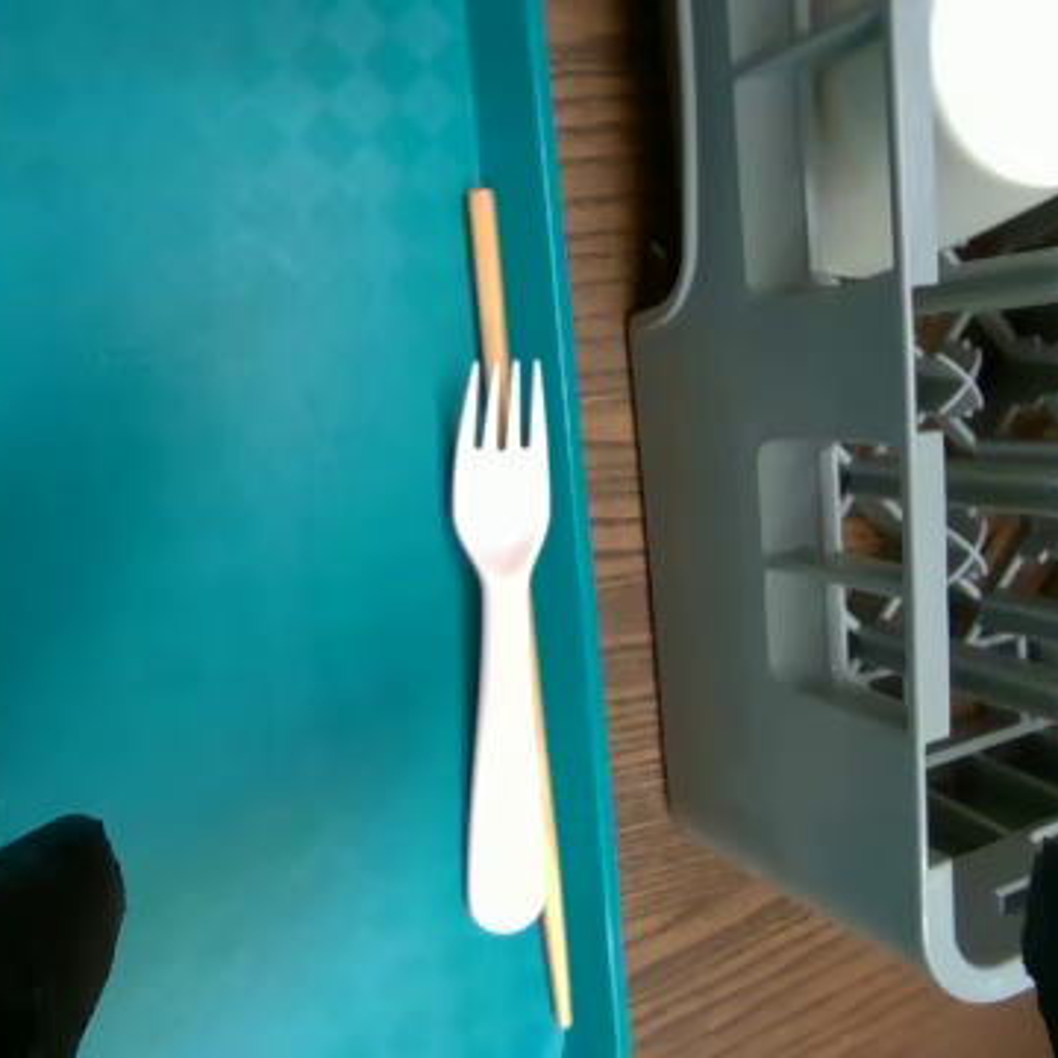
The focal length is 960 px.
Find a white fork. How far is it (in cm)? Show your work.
Location: (504, 489)
Edge pixels: (501, 383), (501, 933)
Apparent size = 933 - 383 = 550 px
Real size ≈ 15.3 cm
Distance from the camera = focal length · real size / apparent size = 960 · 15.3 / 550 = 26.7 cm
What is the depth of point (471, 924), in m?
0.27
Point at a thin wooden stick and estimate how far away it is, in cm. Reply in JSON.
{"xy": [486, 230], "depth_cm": 24.6}
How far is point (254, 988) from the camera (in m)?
0.25
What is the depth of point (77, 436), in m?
0.22
